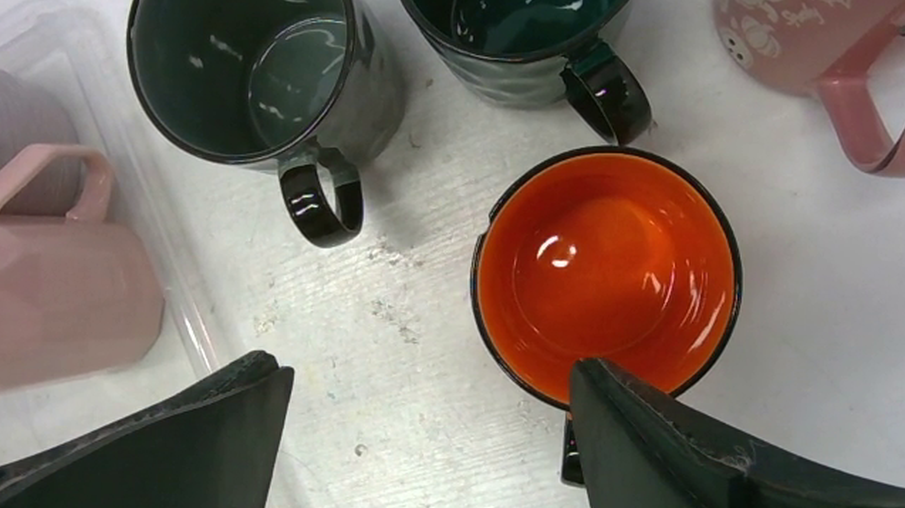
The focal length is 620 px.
Prompt: With the black mug @ x=267, y=83 as the goal, is the required motion of the pink mug @ x=816, y=6 to the left or to the right in the image?
Options: left | right
Response: left

Prompt: Is 0.1 m of forward travel enough to carry the fingertips beyond the point where they line up with the black mug @ x=267, y=83?
Options: Yes | No
Response: No

Prompt: Taking the pink mug @ x=816, y=6 as the reference, is the black mug @ x=267, y=83 closer or farther from the camera's point of view?
Options: closer | farther
Response: farther

